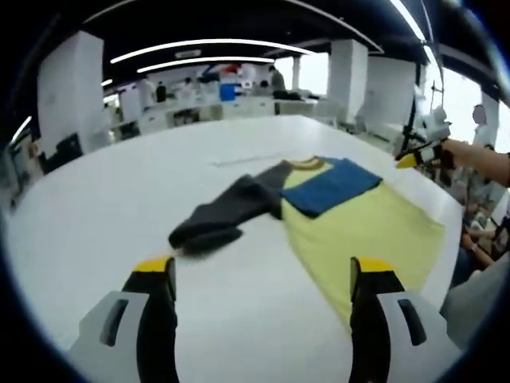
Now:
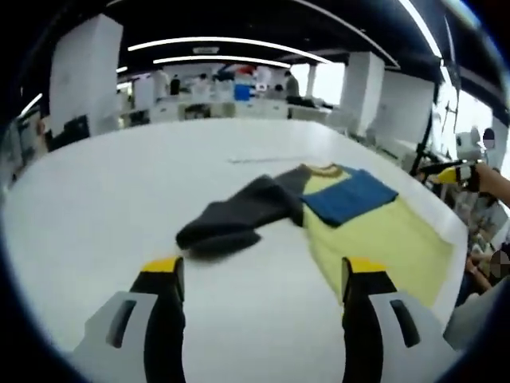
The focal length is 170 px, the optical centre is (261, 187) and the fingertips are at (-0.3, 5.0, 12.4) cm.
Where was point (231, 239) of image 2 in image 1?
[216, 236]
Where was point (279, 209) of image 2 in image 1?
[259, 205]
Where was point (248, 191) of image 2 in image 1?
[230, 191]
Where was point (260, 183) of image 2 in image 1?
[241, 183]
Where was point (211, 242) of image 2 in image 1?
[199, 240]
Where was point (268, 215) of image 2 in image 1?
[249, 212]
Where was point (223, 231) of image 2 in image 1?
[209, 230]
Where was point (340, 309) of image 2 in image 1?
[323, 299]
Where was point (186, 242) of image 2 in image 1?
[178, 242]
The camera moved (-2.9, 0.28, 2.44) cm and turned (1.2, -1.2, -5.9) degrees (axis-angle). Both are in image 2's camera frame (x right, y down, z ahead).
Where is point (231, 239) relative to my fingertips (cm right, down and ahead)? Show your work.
In image 1: (216, 236)
Lens distortion: too large to triangulate
Depth by eye ≈ 20.3 cm
Right of the camera ≈ -3.8 cm
Down from the camera ≈ 6.4 cm
Offset = (right, down, depth) - fingertips = (-3.8, 6.4, 20.3) - (-0.3, 5.0, 12.4) = (-3.5, 1.4, 7.9) cm
Between the fingers? no
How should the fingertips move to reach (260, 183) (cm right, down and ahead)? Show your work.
In image 1: (241, 183)
Lens distortion: small
Without the rotation = (241, 183) rotated by (-1.2, 1.2, 5.9) degrees = (245, 185)
Disparity in x = 245 - 260 = -15 px
Pixels from centre = 245 - 261 = -16 px
Depth = (focal length × move right - pixels from centre × move ahead) / disparity = (170 × (-2.9) - (-16) × 2.44) / (-15) = (-493 - (-39.04)) / (-15) = -453.96 / (-15) = 30.3 cm
Right of the camera = (x - centre x) × depth / focal length = (260 - 261) × 30.3 / 170 = -0.2 cm
Down from the camera = (y - centre y) × depth / focal length = (183 - 187) × 30.3 / 170 = -0.7 cm
Offset = (right, down, depth) - fingertips = (-0.2, -0.7, 30.3) - (-0.3, 5.0, 12.4) = (0.1, -5.7, 17.9) cm
Between the fingers? no
